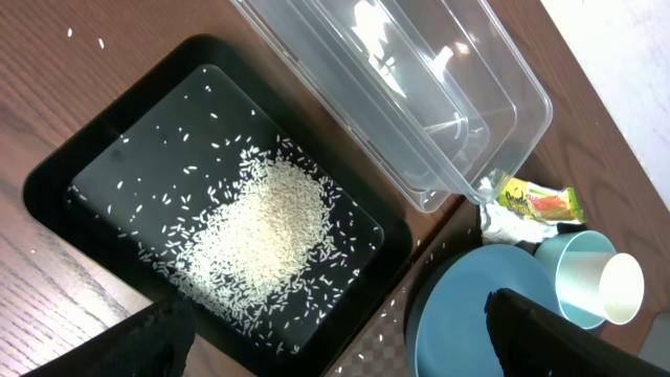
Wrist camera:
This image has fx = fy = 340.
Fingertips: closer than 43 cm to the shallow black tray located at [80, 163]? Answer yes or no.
Yes
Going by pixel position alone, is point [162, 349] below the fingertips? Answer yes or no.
Yes.
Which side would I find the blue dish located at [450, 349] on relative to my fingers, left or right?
I'm going with right.
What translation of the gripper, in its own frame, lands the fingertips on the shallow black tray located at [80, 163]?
The TCP reaches the shallow black tray located at [80, 163] after a tool-frame translation of 20.1 cm to the left, 2.6 cm down and 17.3 cm forward.
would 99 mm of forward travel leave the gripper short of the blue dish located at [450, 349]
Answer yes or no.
Yes
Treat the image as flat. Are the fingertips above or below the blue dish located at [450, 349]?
In the image, the fingertips are above the blue dish located at [450, 349].
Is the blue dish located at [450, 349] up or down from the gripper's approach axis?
For pointing at the blue dish located at [450, 349], the required vertical shift in the gripper's own frame is down.
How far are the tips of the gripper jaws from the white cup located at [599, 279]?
The white cup located at [599, 279] is 39.3 cm away.
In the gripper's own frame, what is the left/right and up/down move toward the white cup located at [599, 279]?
The sideways and vertical offset from the gripper's axis to the white cup located at [599, 279] is 28.2 cm to the right and 17.4 cm down.
